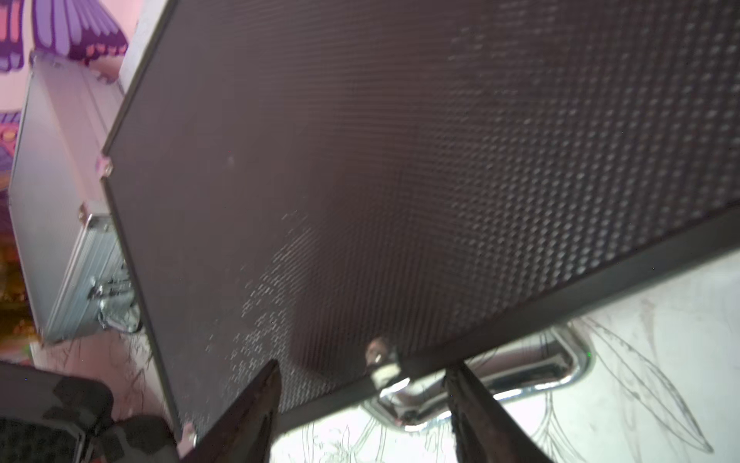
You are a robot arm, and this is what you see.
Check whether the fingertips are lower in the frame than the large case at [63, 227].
yes

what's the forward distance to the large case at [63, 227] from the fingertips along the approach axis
around 0.141m

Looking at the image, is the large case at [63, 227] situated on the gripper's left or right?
left

